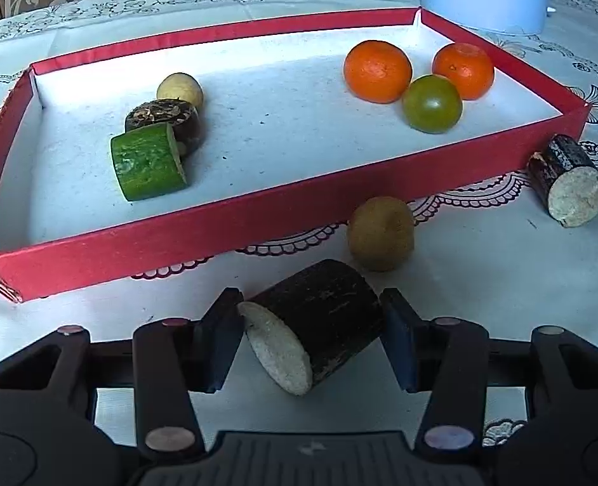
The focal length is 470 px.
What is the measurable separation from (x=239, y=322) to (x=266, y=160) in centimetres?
12.7

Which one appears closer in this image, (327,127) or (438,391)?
(438,391)

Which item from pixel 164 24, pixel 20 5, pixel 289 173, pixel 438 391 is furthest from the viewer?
pixel 20 5

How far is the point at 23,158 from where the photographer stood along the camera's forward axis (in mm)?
230

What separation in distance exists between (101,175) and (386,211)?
14.8 cm

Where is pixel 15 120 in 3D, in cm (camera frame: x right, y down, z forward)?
(-16.5, -6.6, 23.4)

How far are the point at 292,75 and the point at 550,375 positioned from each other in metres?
0.286

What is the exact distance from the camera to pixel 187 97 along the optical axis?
0.260 metres

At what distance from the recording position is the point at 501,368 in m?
0.093

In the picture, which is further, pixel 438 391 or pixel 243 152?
pixel 243 152

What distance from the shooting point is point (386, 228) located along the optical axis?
0.581 ft

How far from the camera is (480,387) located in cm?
7.6

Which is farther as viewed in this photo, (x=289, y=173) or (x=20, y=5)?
(x=20, y=5)

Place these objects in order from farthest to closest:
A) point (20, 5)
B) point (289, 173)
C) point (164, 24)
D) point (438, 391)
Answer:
1. point (20, 5)
2. point (164, 24)
3. point (289, 173)
4. point (438, 391)

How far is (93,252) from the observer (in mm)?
161

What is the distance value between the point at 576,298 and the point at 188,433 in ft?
0.552

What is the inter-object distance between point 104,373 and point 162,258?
0.287ft

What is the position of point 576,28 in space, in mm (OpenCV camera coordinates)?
(342, -254, 466)

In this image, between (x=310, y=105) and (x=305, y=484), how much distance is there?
0.260 meters

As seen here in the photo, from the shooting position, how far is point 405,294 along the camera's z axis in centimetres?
17.9

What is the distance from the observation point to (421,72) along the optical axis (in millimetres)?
328

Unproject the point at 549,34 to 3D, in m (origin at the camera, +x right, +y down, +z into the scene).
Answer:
(0.280, -0.225, 0.440)

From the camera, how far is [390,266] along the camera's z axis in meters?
0.183
